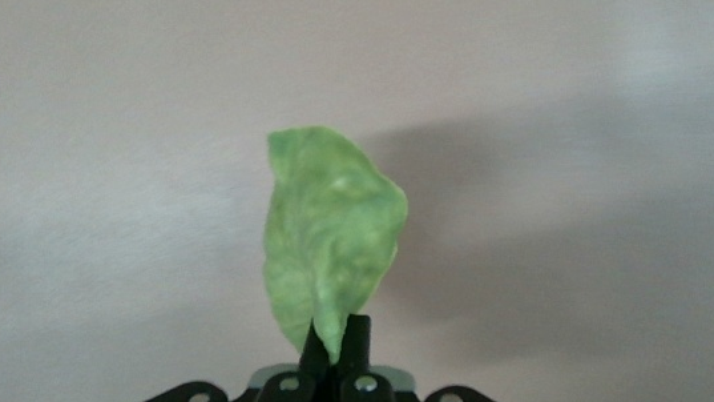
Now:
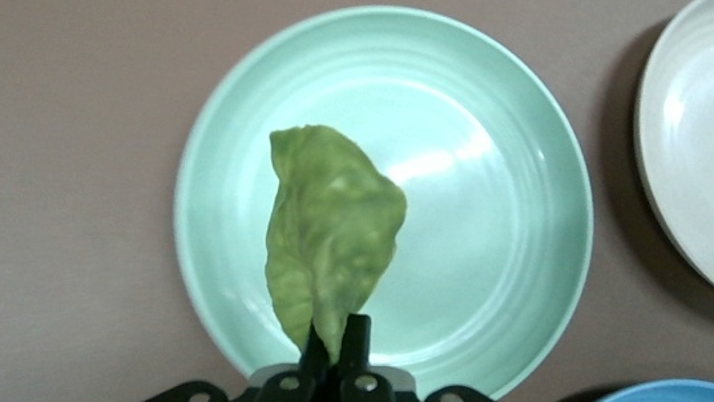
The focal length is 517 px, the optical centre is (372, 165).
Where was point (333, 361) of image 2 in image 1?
on the gripper
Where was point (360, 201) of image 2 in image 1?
moved
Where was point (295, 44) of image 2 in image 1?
out of view
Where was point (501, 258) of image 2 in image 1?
out of view
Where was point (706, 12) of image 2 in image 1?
out of view
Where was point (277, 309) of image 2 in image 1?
moved
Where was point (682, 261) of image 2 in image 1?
out of view
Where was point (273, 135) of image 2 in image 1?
moved
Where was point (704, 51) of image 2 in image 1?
out of view
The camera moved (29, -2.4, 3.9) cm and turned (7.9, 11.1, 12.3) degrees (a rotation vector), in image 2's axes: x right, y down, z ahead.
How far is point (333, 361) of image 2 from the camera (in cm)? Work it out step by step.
Same point in image 1: it moves with the camera, so can't triangulate
Depth by eye ~ 13.7 cm
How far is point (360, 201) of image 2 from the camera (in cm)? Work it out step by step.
Same point in image 1: it moved, so can't triangulate
Depth by eye ~ 15.3 cm
